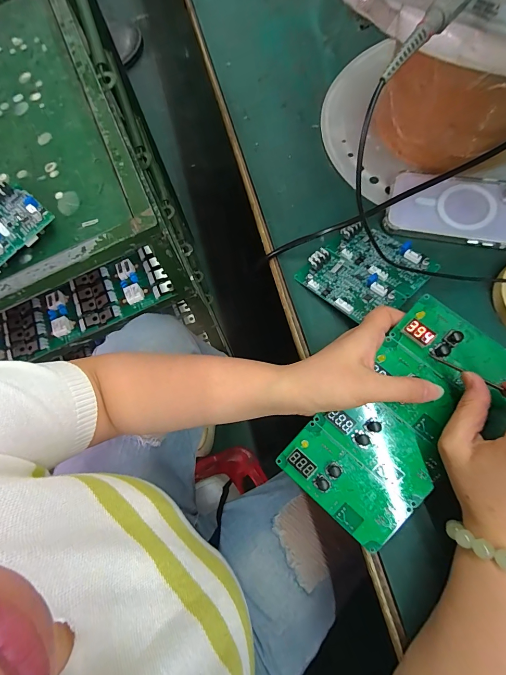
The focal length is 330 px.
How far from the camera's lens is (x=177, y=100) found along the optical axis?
154.3 centimetres

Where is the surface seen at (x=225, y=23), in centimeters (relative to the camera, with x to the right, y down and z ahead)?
(-4.5, -48.0, 54.2)

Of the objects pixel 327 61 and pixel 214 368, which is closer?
pixel 214 368

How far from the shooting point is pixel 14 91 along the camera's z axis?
0.439 meters

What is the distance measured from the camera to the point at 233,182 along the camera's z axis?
58.90 inches

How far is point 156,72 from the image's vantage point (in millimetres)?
1642

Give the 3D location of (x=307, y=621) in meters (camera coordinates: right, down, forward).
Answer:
(0.068, 0.361, 0.396)

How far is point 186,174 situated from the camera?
1.491 m

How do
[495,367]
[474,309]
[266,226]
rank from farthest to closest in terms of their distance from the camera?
[266,226], [474,309], [495,367]

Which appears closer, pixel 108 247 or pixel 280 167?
pixel 108 247

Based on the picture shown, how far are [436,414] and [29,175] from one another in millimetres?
492

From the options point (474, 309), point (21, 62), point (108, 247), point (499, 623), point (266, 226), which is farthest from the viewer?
point (21, 62)

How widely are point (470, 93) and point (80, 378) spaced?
0.439 metres

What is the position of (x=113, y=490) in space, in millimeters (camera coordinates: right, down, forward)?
(-112, 123, 248)

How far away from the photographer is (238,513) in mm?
475

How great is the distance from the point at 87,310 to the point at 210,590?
1.140 ft

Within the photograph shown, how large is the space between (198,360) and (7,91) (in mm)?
461

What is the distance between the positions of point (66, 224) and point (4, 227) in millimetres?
60

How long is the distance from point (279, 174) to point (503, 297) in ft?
0.907

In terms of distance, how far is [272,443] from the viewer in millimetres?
1100

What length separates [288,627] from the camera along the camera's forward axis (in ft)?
1.280

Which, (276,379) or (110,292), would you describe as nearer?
(276,379)

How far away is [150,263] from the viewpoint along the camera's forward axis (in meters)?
0.438
